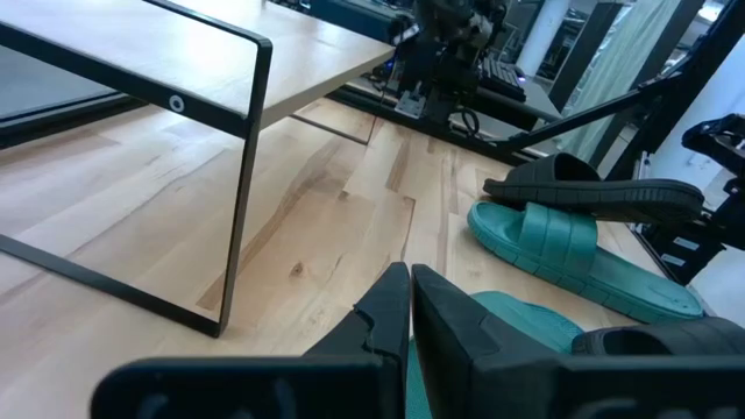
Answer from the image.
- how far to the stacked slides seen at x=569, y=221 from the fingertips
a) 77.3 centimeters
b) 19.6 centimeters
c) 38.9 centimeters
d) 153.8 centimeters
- c
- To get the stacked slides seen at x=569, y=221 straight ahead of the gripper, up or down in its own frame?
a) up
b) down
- b
